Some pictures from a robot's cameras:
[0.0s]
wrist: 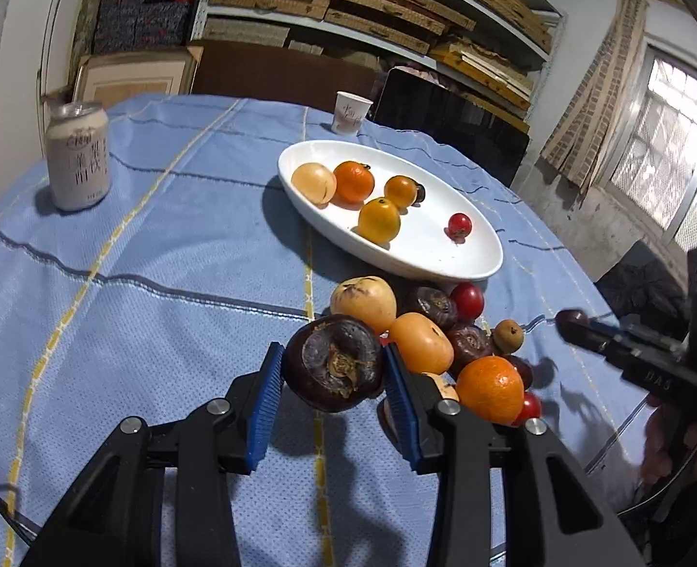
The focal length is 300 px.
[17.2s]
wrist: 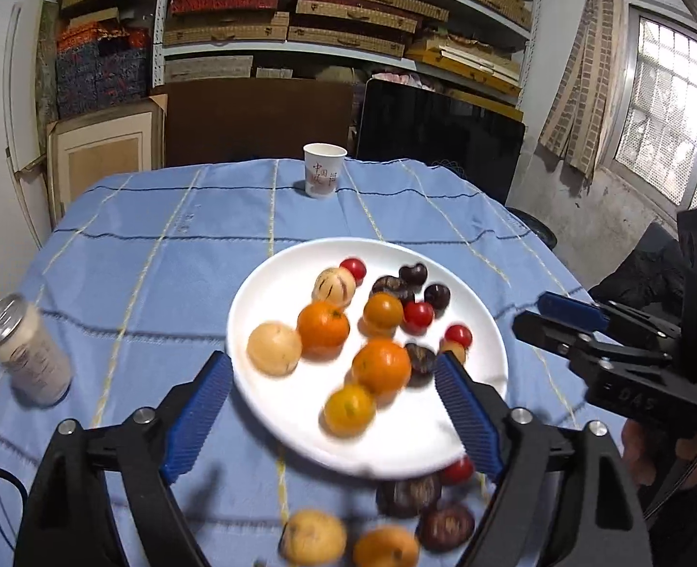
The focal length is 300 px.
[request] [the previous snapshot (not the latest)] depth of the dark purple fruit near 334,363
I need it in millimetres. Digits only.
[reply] 111
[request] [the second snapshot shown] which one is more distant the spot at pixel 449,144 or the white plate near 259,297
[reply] spot at pixel 449,144
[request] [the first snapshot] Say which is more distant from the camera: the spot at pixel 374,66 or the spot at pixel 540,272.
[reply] spot at pixel 374,66
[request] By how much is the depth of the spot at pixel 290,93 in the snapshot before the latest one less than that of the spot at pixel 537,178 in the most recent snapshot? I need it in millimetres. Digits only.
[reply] 287
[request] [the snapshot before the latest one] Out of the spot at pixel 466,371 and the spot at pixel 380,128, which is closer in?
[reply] spot at pixel 466,371
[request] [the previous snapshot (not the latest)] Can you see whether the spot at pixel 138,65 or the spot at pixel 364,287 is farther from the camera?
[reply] spot at pixel 138,65
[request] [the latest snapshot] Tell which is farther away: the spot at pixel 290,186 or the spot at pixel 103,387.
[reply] spot at pixel 290,186
